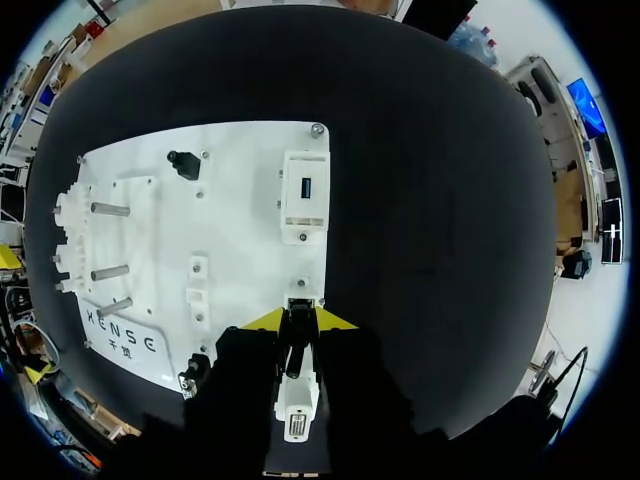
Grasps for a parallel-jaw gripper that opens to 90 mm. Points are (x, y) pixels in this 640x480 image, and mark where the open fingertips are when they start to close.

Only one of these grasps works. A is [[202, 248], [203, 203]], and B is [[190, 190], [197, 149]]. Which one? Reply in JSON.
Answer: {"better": "B", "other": "misses"}

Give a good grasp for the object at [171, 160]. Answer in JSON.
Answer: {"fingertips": [[191, 208], [199, 134]]}

